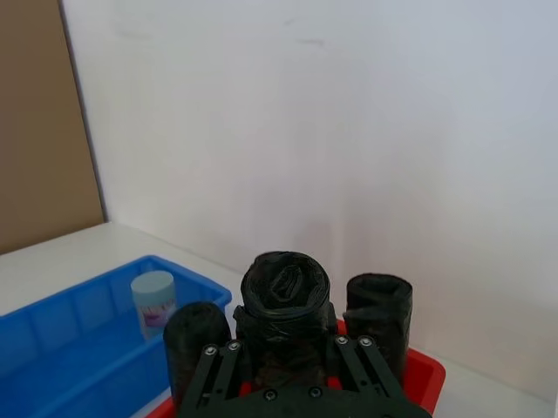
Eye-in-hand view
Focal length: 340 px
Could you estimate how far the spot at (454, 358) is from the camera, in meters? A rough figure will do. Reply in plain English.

The camera sees the spot at (454, 358) at a depth of 0.39 m.

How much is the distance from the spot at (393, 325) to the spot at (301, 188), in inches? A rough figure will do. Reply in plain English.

The vector from the spot at (393, 325) to the spot at (301, 188) has a length of 10 in.

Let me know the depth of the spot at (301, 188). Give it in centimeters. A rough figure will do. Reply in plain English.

From the viewpoint of this photo, the spot at (301, 188) is 46 cm away.

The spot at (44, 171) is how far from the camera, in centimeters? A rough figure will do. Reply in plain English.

The distance between the lens and the spot at (44, 171) is 70 cm.

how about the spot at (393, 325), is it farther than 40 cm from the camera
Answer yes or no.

No.

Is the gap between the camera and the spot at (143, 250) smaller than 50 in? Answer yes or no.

Yes.

